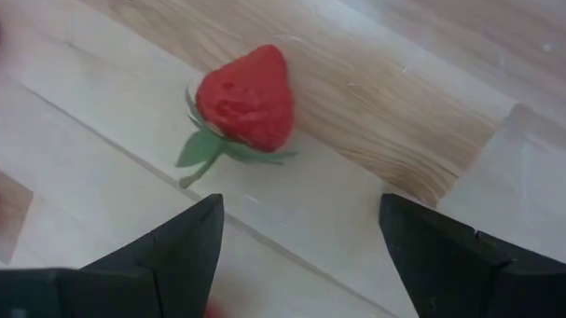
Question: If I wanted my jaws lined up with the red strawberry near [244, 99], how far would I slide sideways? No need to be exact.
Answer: left: 2 centimetres

